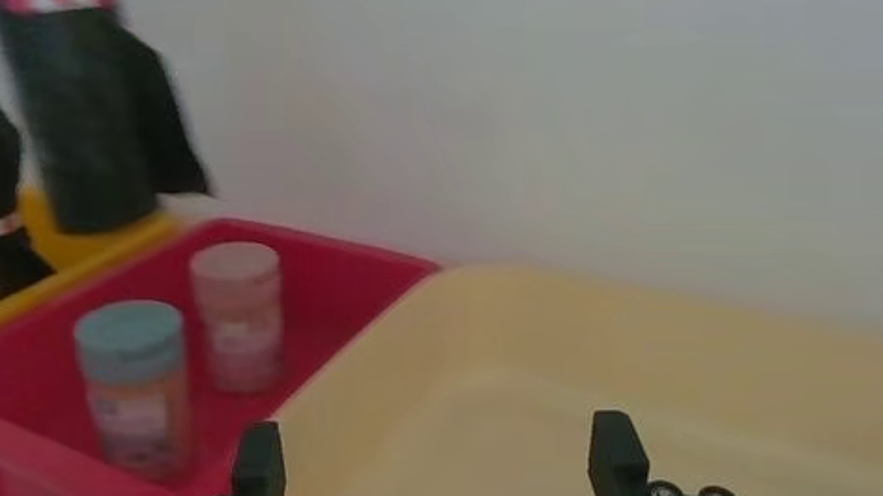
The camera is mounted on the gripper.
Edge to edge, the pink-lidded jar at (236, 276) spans 0.045 metres.
